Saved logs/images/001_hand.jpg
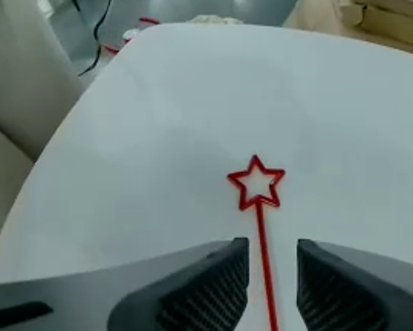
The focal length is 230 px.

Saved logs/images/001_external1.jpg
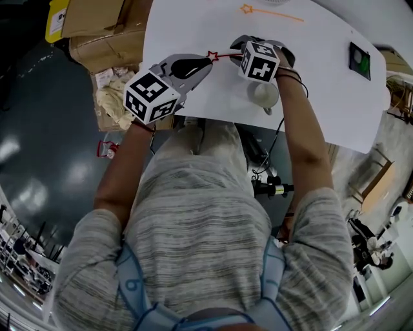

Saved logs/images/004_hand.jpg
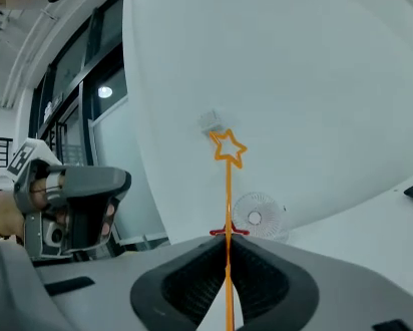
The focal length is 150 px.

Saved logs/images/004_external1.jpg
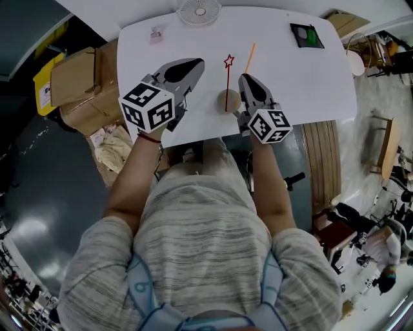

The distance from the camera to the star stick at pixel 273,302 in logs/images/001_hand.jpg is 6 in.
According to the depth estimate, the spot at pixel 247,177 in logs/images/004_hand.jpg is 23 in from the camera.
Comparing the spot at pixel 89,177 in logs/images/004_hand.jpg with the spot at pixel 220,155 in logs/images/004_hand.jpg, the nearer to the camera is the spot at pixel 89,177 in logs/images/004_hand.jpg.
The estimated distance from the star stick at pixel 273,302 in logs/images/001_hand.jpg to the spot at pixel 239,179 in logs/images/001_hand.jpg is 4 in.
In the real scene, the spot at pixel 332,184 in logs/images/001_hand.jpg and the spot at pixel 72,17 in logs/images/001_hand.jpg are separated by 94 in, point to point.
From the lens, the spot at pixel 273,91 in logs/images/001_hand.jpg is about 9 in away.
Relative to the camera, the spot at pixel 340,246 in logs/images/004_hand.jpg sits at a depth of 10 in.
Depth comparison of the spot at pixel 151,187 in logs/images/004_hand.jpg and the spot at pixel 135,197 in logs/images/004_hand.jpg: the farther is the spot at pixel 135,197 in logs/images/004_hand.jpg.
